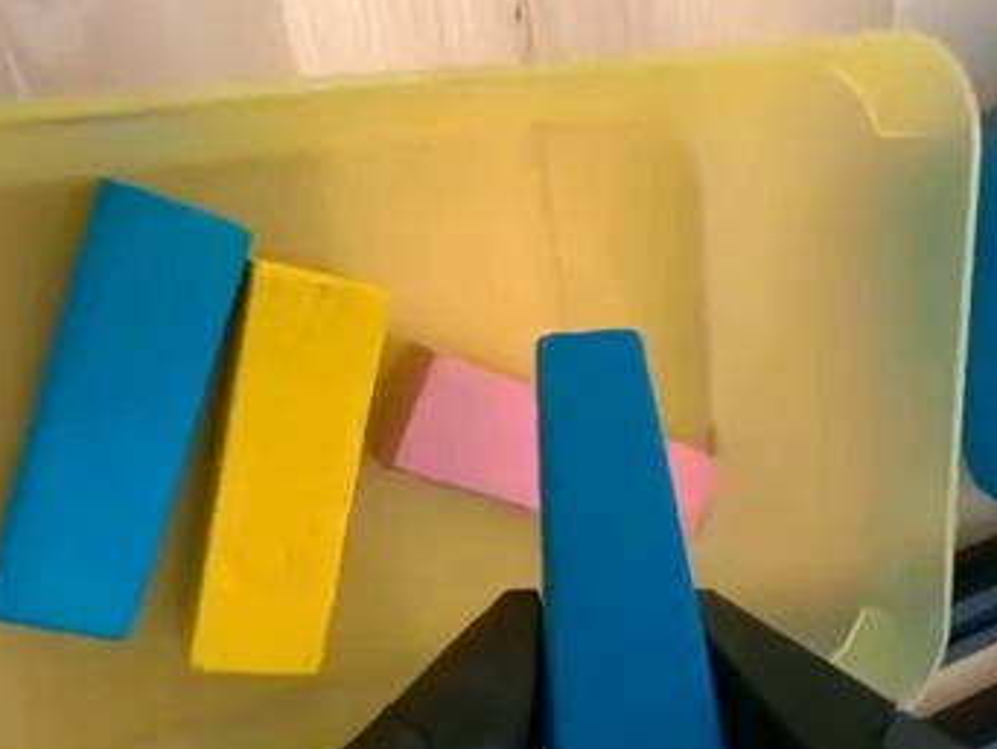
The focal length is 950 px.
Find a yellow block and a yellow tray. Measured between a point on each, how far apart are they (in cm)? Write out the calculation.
Yellow block: at (313, 322), depth ≈ 16.2 cm
Yellow tray: at (715, 202), depth ≈ 21.2 cm
Difference across the image ≈ 8.6 cm
Depth difference = 21.2 − 16.2 = 5.0 cm
Total distance = √(difference across the image² + depth difference²) = √(8.6² + 5.0²) = 9.9 cm
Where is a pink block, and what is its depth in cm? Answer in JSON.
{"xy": [456, 438], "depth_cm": 18.3}
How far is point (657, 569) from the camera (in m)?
0.091
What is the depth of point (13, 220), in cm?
15.6
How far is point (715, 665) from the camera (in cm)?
8.6
